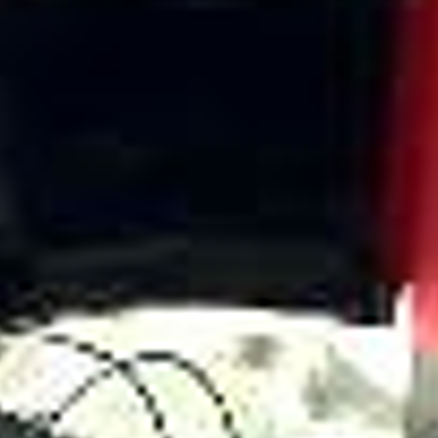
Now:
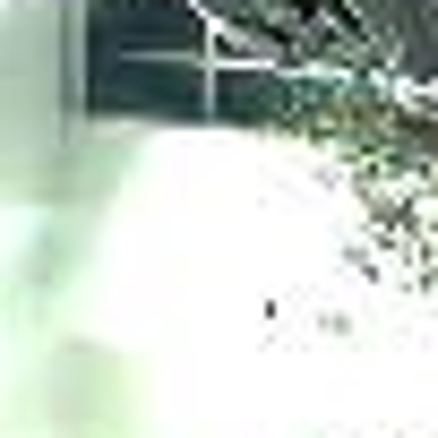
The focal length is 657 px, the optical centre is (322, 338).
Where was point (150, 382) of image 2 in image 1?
hidden
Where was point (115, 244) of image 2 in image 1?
hidden
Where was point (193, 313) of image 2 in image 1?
hidden
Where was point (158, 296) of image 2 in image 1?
hidden
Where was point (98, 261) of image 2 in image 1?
out of view
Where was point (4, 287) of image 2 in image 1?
out of view
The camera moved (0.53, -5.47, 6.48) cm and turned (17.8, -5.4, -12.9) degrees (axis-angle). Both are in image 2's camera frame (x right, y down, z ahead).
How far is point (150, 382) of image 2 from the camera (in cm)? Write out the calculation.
Match in image 1: hidden, so can't triangulate
Estimated depth ≈ 386.8 cm
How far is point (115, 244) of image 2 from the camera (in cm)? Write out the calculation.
Match in image 1: hidden, so can't triangulate
Estimated depth ≈ 383.3 cm
